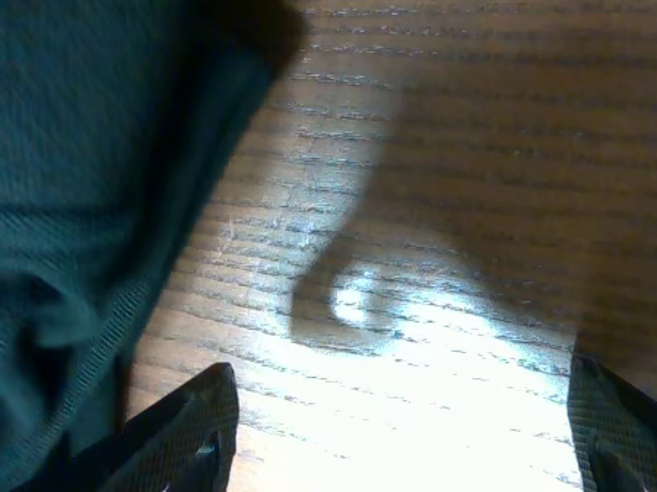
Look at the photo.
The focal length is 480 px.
- Left or right: where is the dark cloth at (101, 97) relative to the jaws?
- left
- Up or down from the gripper's aim in the wrist cam: how far to the dark cloth?
- up by 5.8 cm
- The dark cloth — how far ahead of the fingertips along the approach axis?
- 1.0 cm
